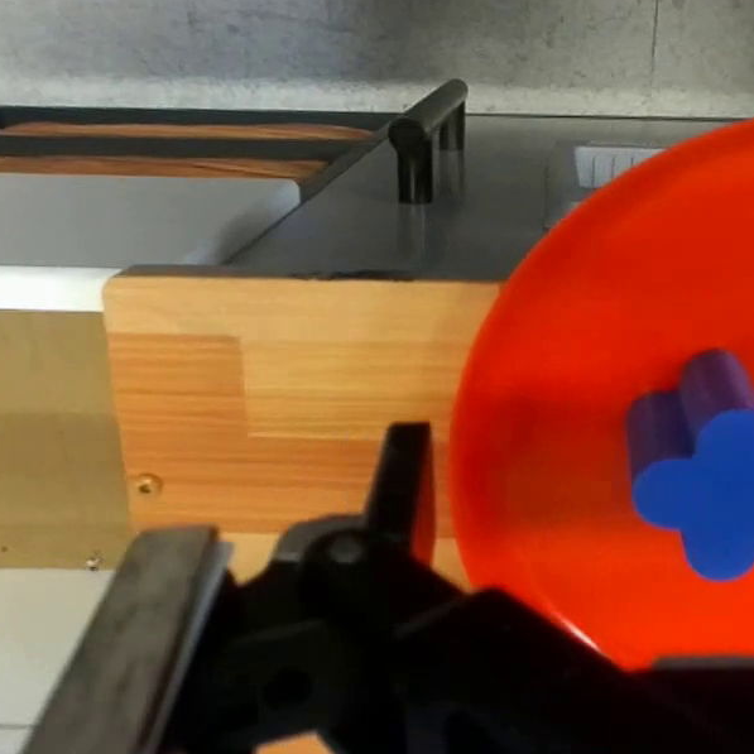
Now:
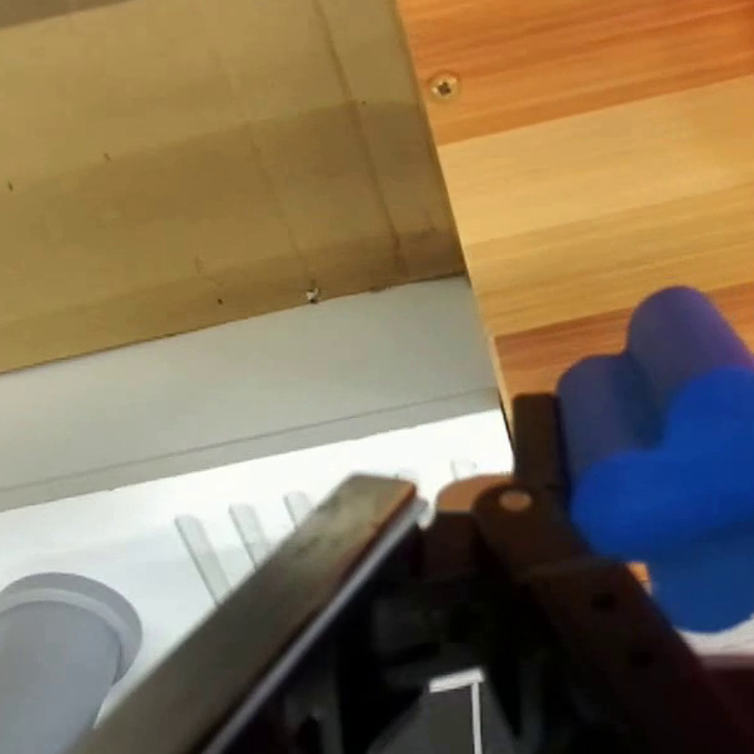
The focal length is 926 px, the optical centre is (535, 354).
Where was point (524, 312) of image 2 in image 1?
hidden
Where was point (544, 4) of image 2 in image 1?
[243, 442]
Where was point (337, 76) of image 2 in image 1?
hidden
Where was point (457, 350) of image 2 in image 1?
hidden
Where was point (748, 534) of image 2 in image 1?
moved
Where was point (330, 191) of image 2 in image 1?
[123, 480]
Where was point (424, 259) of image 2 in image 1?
hidden
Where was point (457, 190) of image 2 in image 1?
hidden
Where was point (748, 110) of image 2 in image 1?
hidden
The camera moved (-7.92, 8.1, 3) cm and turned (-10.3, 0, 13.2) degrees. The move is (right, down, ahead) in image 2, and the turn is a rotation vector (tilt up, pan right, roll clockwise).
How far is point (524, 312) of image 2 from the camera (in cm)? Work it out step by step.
In image 1: hidden, so can't triangulate
Estimated depth ≈ 26.4 cm
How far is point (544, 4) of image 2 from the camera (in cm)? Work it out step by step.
In image 1: (243, 442)
Lens distortion: small
Corrected for the turn = (243, 442) rotated by (10.3, 0, -13.2) degrees = (254, 341)
Parallax in y = 341 - 4 = 337 px
Pixels from centre = 341 - 354 = -13 px
Depth = (focal length * move down - pixels from centre * move ahead) / parallax = (926 * 8.1 - (-13) * 3) / 337 = (7500.6 - (-39)) / 337 = 7539.6 / 337 = 22.4 cm
